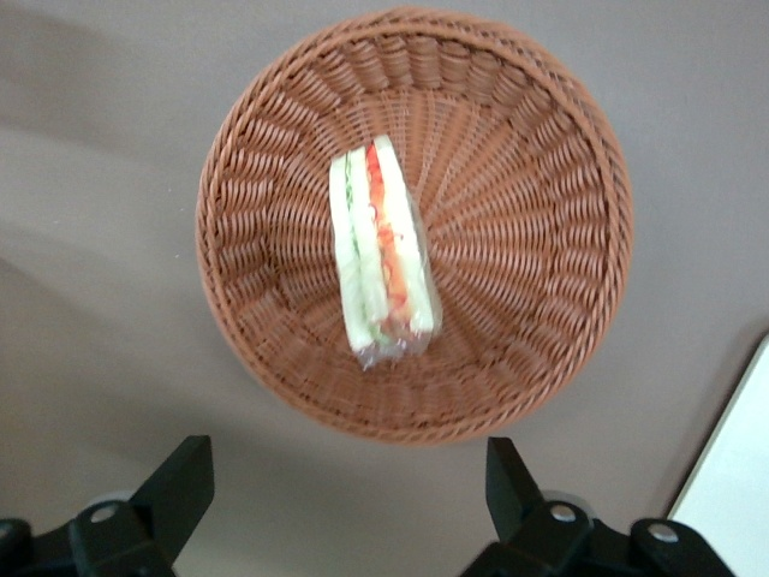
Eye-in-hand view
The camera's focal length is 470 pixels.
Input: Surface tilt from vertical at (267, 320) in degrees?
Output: 32°.
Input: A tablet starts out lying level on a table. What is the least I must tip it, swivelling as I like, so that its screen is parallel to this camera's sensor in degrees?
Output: 13°.
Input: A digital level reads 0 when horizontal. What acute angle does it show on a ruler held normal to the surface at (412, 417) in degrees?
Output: 34°.
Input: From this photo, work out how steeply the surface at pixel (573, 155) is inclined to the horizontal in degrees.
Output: 64°.
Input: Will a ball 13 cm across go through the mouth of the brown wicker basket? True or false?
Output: True.
